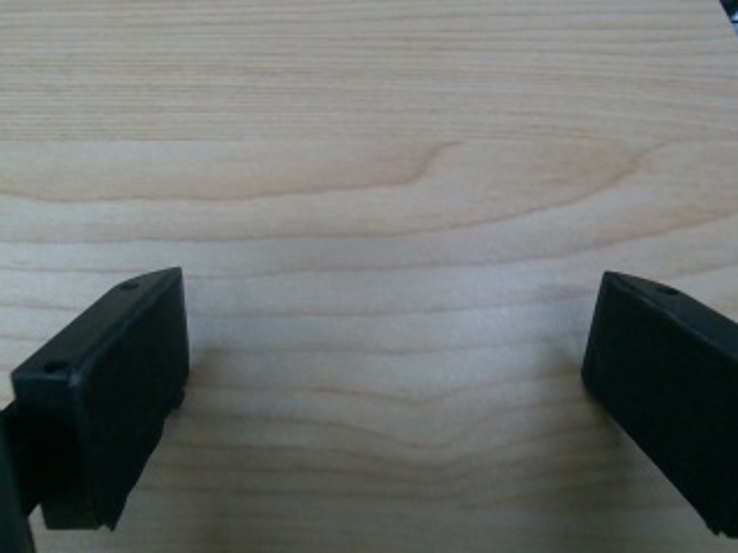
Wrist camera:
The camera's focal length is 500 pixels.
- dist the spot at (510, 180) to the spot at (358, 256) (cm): 4.4
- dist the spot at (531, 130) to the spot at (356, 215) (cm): 5.4
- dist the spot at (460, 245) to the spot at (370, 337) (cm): 3.1
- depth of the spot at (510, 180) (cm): 12.7
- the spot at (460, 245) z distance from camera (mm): 117
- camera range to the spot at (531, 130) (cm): 13.5
